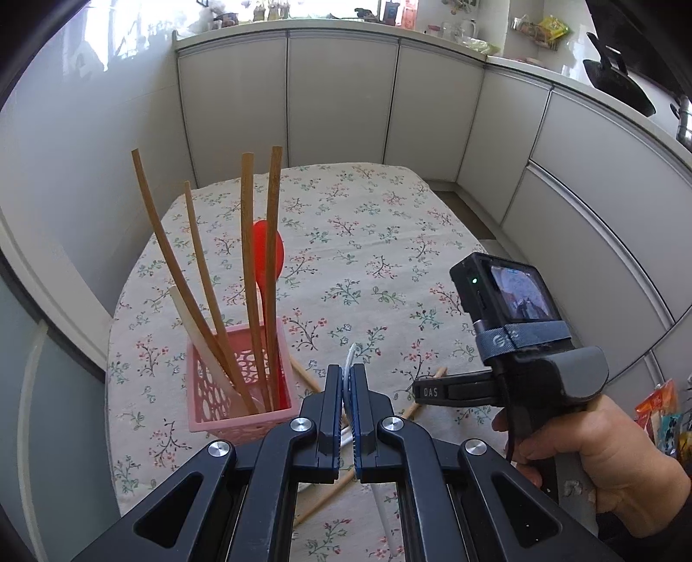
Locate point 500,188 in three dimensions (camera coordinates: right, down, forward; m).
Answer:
(0.629, -0.474, 0.890)

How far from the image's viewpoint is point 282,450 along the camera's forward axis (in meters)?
0.066

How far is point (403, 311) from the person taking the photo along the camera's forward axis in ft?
1.114

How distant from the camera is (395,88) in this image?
771 mm

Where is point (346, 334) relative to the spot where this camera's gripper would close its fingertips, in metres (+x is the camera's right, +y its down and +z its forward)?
(-0.001, 0.002, 0.182)

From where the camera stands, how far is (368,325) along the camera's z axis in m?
0.323

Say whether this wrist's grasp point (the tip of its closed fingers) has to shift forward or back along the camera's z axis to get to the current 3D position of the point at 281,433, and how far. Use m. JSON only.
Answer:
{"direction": "back", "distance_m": 0.057}

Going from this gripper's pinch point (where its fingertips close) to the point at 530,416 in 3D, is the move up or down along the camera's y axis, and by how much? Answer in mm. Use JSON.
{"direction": "down", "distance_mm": 26}

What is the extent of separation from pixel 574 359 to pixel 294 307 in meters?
0.296

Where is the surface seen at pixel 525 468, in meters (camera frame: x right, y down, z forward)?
(0.113, 0.105, 0.117)

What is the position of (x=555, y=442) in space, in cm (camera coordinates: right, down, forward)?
(10.6, 7.1, 9.1)

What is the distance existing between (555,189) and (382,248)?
0.723 metres

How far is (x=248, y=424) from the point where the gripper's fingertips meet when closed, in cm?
7.7

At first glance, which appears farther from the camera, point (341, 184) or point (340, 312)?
point (341, 184)

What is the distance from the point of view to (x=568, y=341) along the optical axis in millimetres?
141

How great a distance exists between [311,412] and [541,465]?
14.7cm

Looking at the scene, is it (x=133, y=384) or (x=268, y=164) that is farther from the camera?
(x=268, y=164)

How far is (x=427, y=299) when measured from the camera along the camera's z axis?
0.355 meters

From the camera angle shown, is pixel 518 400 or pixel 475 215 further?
pixel 475 215

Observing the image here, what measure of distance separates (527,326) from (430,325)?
194 millimetres

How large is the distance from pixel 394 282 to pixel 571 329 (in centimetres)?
75.8

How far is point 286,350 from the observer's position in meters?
0.183

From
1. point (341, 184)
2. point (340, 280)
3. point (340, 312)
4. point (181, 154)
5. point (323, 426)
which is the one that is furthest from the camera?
point (181, 154)

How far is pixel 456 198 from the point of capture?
3.976 feet

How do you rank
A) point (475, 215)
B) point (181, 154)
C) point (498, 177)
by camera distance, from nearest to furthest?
point (181, 154) < point (498, 177) < point (475, 215)

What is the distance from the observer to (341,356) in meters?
0.294

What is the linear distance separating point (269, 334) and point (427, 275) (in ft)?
0.892
